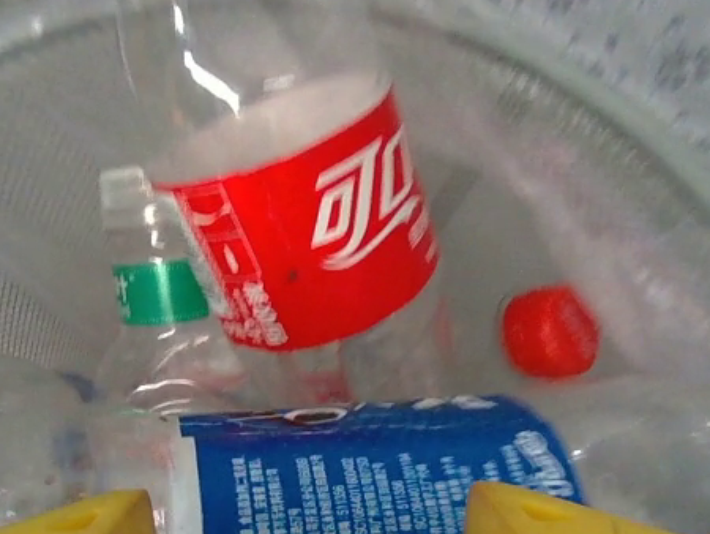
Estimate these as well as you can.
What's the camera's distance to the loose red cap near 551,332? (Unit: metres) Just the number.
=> 0.195
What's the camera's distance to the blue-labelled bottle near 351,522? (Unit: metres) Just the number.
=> 0.111
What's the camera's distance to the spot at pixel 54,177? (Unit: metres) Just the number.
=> 0.171
